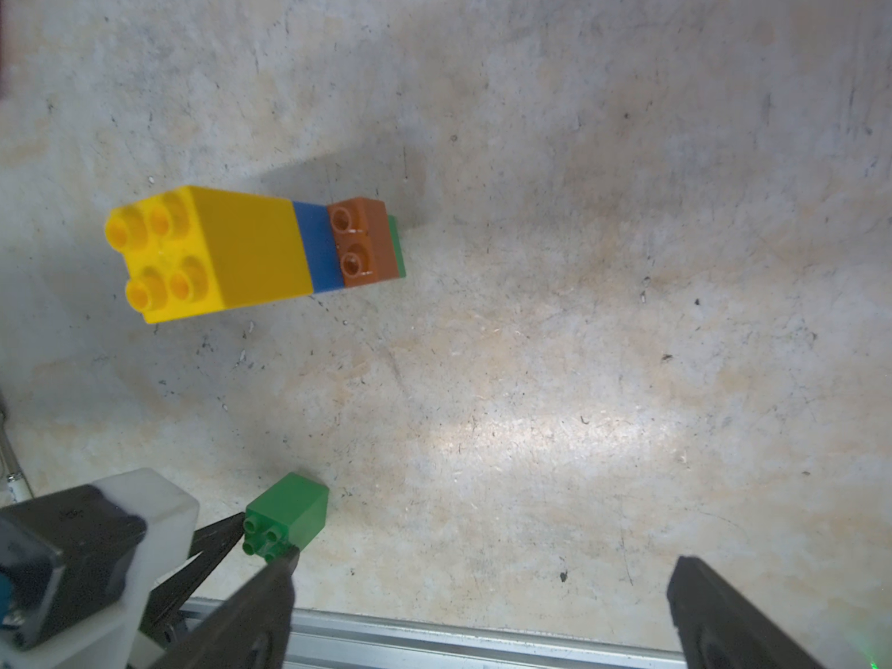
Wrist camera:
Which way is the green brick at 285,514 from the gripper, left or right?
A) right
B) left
B) left
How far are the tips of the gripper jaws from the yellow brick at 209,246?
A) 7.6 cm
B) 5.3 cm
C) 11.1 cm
C) 11.1 cm
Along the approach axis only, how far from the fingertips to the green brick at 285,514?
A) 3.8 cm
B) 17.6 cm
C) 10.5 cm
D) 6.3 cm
C) 10.5 cm
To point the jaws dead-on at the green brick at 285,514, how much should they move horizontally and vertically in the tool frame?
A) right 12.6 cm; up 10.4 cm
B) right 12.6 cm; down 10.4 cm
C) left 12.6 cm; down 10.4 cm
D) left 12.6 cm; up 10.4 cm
C) left 12.6 cm; down 10.4 cm
